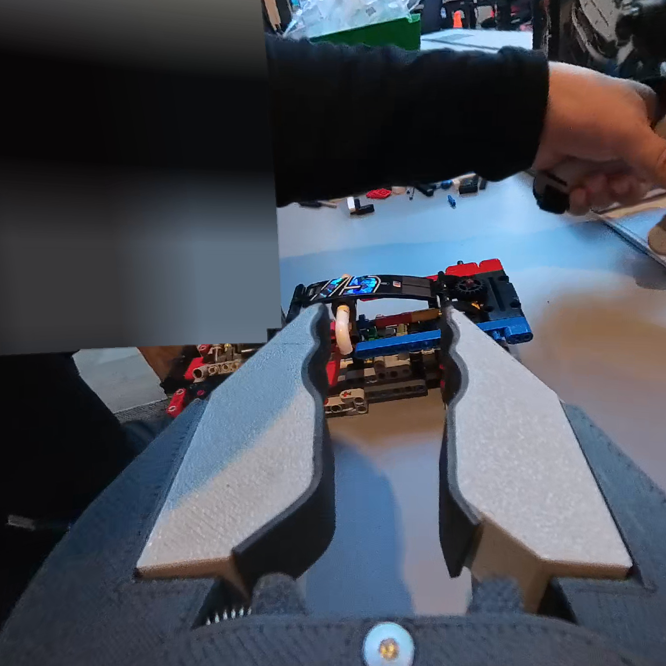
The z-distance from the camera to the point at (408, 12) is 35 inches.
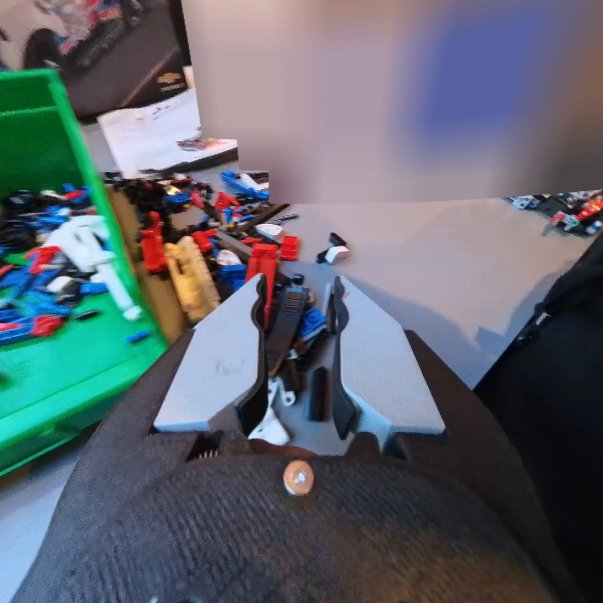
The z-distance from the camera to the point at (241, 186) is 12 inches.
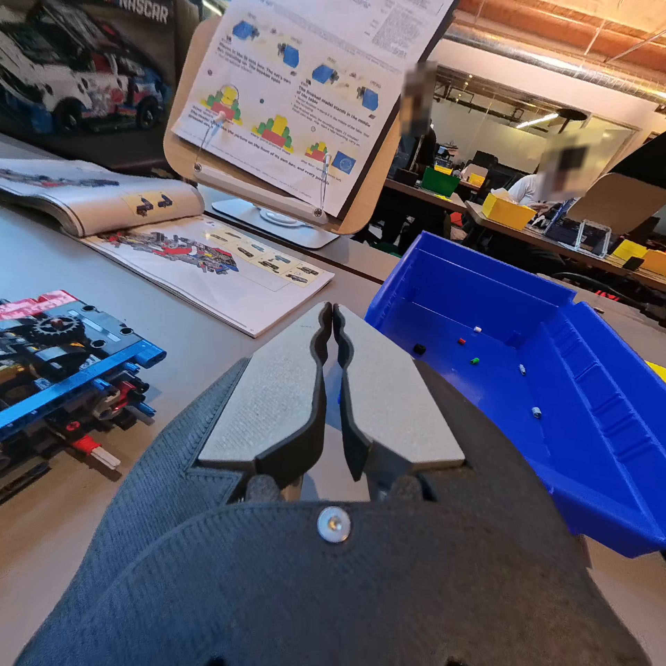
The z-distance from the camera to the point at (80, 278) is 11 inches.
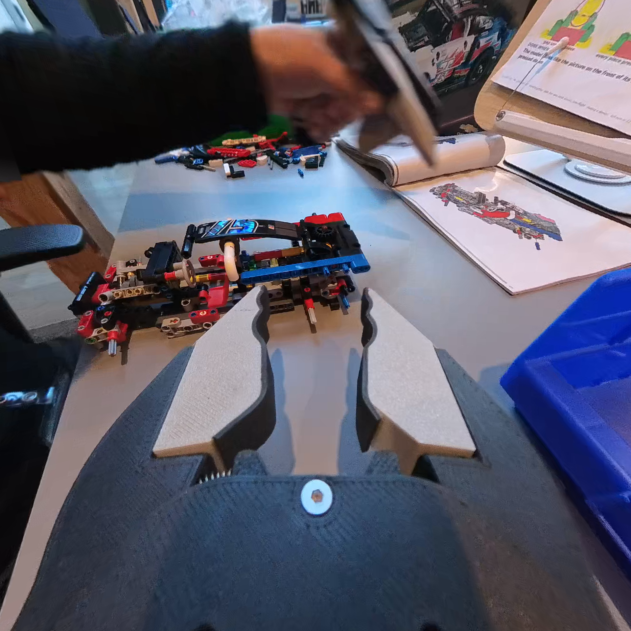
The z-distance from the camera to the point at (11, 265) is 13 inches.
